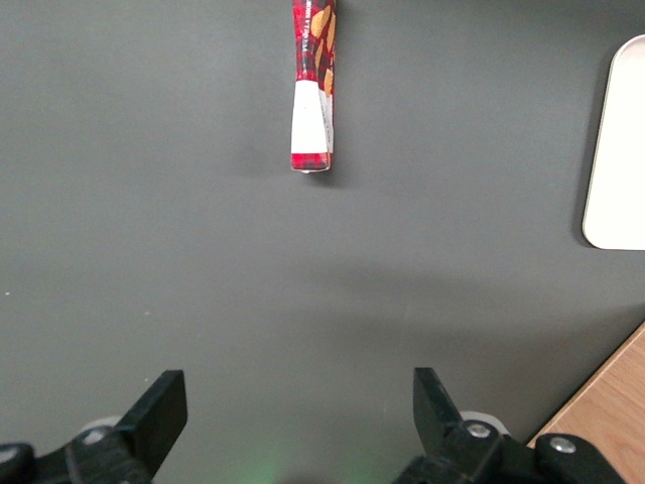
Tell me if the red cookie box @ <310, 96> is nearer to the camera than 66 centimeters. yes
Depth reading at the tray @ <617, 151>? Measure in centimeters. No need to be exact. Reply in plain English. 50 centimeters or so.
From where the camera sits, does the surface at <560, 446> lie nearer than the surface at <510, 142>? yes
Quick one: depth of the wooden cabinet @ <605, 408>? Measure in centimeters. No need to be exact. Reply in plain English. The wooden cabinet @ <605, 408> sits about 53 centimeters away.
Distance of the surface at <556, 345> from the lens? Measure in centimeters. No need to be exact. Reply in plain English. Roughly 57 centimeters from the viewpoint.
